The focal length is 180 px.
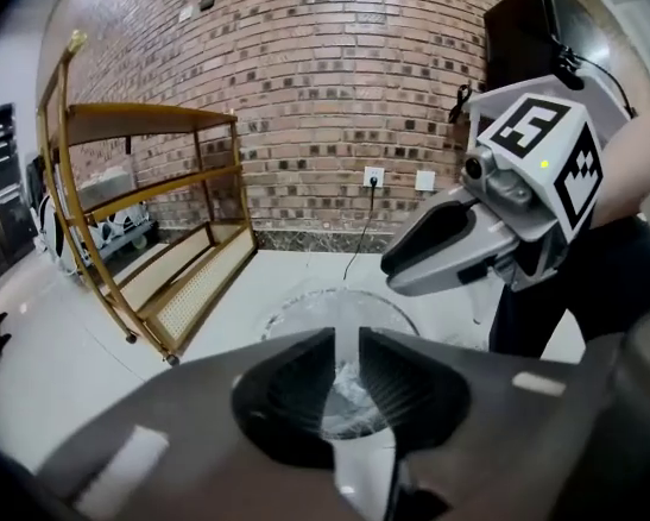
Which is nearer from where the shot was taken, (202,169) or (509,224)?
(509,224)

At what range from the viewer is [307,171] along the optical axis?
2.474 ft

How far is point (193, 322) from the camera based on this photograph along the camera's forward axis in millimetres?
514

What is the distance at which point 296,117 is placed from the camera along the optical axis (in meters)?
0.625

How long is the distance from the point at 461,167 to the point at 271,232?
3.298ft

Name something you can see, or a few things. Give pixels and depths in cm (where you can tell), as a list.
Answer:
- wastebasket [313, 302]: 32.2 cm
- trash bag [349, 405]

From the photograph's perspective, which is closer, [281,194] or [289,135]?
[289,135]

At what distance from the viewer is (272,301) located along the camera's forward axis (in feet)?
2.195

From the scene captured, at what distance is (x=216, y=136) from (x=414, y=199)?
101.2 cm

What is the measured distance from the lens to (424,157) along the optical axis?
25.28 inches

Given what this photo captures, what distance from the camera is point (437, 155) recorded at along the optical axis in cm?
62.4

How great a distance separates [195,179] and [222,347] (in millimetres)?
530

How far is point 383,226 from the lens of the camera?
84.9 cm

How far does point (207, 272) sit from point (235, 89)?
804 mm

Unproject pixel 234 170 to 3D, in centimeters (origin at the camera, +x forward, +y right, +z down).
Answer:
(68.9, -40.1, -38.1)

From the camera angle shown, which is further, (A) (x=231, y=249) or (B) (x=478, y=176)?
(A) (x=231, y=249)

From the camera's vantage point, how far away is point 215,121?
564 mm

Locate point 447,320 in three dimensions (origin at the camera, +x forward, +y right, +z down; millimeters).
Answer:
(530, 417, 218)
